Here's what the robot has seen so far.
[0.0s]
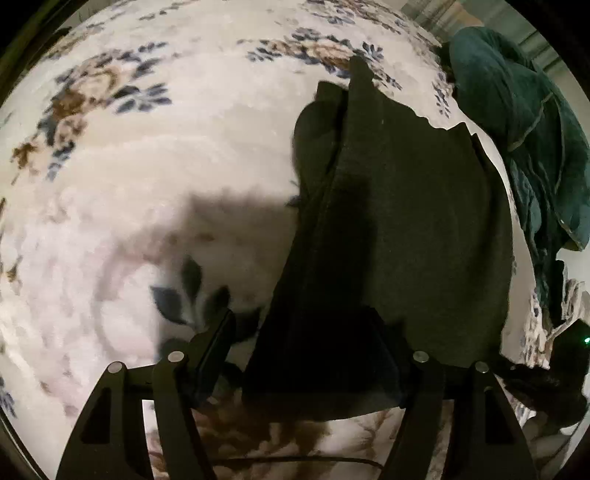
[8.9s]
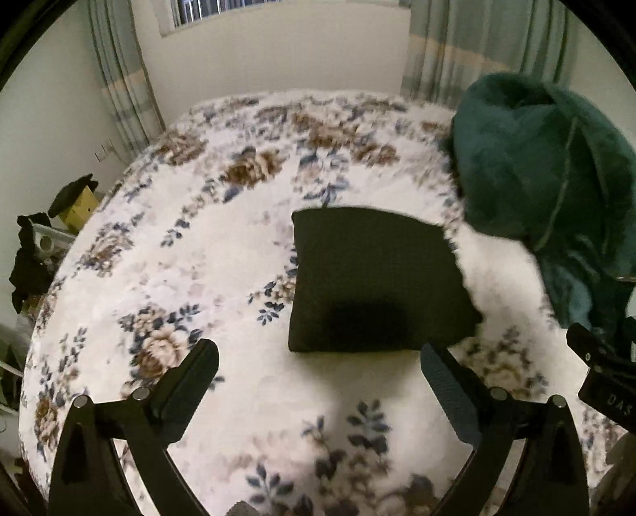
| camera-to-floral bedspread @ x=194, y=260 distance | 45.1 cm |
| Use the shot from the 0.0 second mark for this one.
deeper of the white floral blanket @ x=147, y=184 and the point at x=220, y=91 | the point at x=220, y=91 |
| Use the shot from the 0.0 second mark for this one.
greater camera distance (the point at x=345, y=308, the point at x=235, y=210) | the point at x=235, y=210 |
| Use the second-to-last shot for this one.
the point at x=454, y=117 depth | 30.7 cm |
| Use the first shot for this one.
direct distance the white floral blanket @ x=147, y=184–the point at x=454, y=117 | 49.2 cm |
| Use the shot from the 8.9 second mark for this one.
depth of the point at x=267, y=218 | 50.6 cm |
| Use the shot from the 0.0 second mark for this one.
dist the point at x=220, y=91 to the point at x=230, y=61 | 6.1 cm |
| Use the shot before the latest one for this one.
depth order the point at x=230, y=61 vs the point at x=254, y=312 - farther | the point at x=230, y=61 |
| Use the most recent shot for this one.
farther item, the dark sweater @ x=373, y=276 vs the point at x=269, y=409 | the dark sweater @ x=373, y=276 |
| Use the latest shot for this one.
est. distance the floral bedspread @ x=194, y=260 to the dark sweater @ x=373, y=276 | 33.9 cm |
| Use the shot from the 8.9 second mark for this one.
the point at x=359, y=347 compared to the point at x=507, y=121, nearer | the point at x=359, y=347 |
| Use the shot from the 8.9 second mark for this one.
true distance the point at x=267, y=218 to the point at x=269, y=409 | 36.1 cm |
